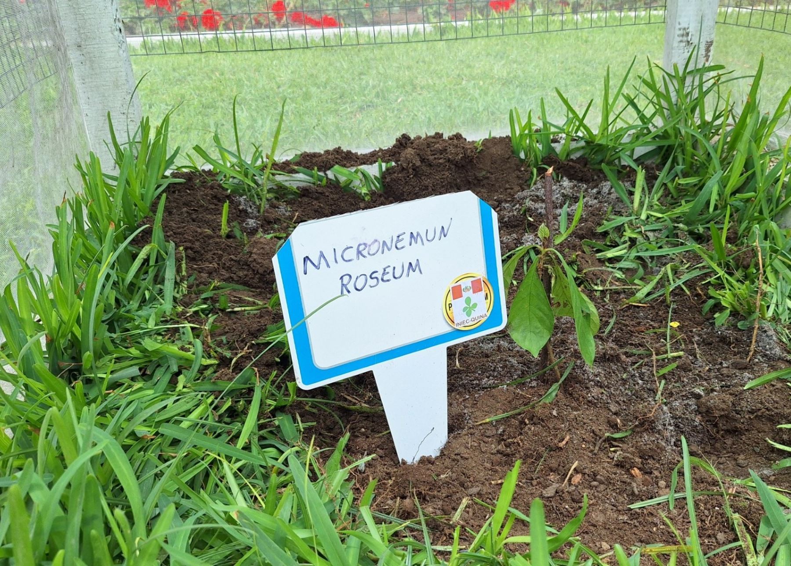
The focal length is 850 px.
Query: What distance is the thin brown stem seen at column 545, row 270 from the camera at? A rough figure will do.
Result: 840 millimeters
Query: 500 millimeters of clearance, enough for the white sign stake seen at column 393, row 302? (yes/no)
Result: Yes
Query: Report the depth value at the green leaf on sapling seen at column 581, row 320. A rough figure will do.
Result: 695 millimeters
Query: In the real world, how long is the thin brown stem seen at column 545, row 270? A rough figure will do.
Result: 200 millimeters
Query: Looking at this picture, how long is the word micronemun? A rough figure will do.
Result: 125 millimeters
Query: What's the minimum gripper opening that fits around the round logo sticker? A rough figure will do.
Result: 44 millimeters
